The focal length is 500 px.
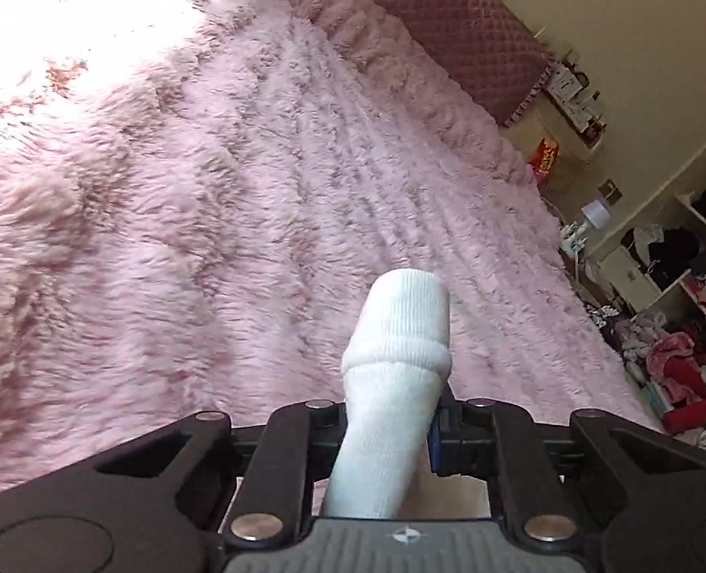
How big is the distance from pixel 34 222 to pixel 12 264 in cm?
2.4

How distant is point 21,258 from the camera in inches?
5.82

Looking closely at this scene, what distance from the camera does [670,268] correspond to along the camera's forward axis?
2.372 m

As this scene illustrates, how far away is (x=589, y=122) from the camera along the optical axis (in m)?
2.029

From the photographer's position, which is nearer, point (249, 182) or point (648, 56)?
point (249, 182)

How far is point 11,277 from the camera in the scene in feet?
0.461

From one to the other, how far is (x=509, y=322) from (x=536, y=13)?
1.962m

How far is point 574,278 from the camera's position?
146.1 cm

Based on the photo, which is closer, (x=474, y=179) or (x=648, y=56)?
(x=474, y=179)

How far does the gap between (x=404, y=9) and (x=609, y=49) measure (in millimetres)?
1127

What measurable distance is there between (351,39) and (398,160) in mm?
700

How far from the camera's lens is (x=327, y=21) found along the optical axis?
120.9 centimetres

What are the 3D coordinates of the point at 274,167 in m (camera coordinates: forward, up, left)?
(0.373, 0.091, 0.061)

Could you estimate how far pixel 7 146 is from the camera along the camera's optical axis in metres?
0.167

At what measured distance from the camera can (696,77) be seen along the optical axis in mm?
2062

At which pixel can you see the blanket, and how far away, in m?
[33, 37], 0.227 m

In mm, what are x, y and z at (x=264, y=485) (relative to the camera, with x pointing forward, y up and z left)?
(74, -31, 14)

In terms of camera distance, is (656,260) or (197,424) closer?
(197,424)
